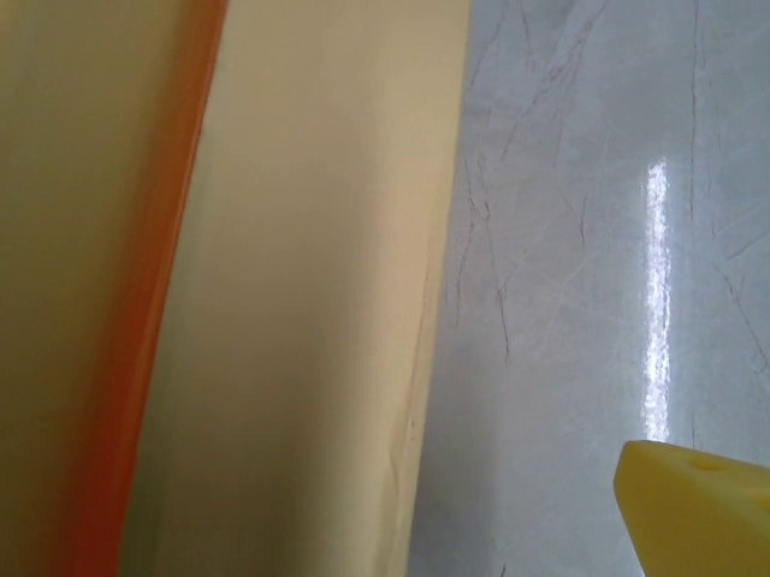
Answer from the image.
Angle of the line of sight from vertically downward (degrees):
11°
